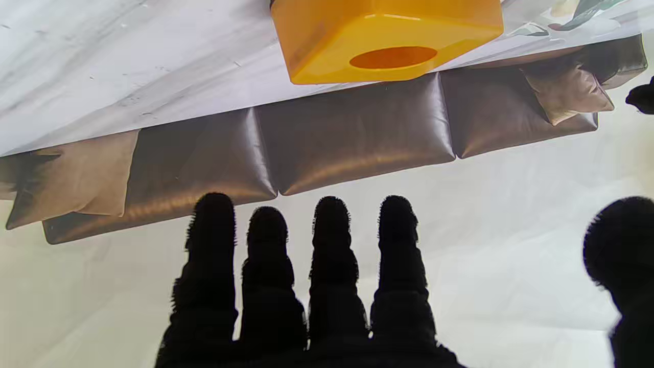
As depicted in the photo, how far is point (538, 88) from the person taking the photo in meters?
0.649

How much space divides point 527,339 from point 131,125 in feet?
2.939

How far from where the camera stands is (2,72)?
9.68 inches

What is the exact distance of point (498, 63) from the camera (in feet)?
2.057

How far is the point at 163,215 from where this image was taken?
19.53 inches

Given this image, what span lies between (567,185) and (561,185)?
18mm

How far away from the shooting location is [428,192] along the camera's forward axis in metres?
0.580

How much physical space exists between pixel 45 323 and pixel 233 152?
417 millimetres

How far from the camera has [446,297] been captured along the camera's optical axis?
0.571m

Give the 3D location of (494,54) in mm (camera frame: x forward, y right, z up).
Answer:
(564, 343, 266)

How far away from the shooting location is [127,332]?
467mm

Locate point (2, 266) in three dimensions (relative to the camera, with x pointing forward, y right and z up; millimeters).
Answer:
(451, -536, -135)

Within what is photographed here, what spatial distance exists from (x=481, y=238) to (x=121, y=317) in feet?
2.295

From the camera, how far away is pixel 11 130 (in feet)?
1.210

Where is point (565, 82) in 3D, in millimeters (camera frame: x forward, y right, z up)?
(659, 574, 247)

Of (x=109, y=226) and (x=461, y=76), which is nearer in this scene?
(x=109, y=226)

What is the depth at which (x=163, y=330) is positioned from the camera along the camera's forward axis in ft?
1.560

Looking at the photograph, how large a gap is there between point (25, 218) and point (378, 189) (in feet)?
2.053

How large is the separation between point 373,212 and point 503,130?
35.5 cm

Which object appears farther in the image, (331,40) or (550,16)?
(550,16)

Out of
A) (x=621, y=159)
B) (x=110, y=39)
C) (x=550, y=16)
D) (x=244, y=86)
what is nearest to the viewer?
(x=110, y=39)

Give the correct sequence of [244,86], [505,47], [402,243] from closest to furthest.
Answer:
[402,243], [244,86], [505,47]

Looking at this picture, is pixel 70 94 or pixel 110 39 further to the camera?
pixel 70 94
